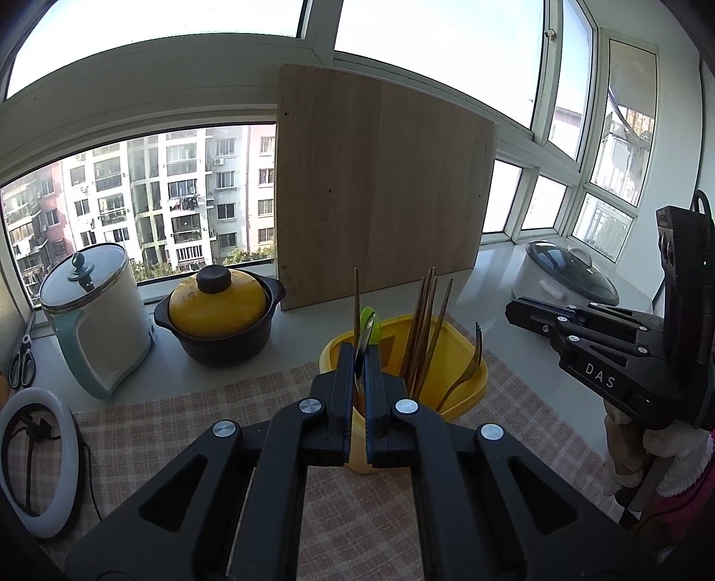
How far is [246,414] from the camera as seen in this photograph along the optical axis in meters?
0.30

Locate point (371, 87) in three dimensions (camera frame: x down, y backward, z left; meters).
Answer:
(-0.326, -0.378, -0.021)

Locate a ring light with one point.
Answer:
[35, 452]

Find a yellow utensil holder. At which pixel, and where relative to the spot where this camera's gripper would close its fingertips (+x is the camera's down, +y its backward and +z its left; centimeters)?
(460, 357), offset (4.3, -13.3, -10.5)

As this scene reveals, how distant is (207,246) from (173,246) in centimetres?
7.2

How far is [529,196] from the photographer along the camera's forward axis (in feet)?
2.97

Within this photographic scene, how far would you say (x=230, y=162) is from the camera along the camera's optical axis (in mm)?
424

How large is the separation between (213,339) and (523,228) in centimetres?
133.4

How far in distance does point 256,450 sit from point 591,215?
1912 millimetres

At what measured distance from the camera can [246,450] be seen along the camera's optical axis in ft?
0.21

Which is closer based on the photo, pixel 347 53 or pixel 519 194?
pixel 347 53

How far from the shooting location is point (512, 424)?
321 mm

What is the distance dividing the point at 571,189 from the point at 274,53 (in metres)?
1.68

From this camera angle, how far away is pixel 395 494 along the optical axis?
0.775ft

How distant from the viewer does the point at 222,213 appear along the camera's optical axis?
0.47 m

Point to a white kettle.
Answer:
[96, 313]

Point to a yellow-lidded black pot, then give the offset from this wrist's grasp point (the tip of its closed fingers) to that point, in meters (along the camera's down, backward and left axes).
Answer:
(219,313), offset (0.004, -0.188, 0.177)

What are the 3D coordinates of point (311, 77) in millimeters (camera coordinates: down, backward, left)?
(-306, -325, 71)

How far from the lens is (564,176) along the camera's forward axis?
3.318 feet

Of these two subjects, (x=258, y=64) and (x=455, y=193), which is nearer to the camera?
(x=258, y=64)
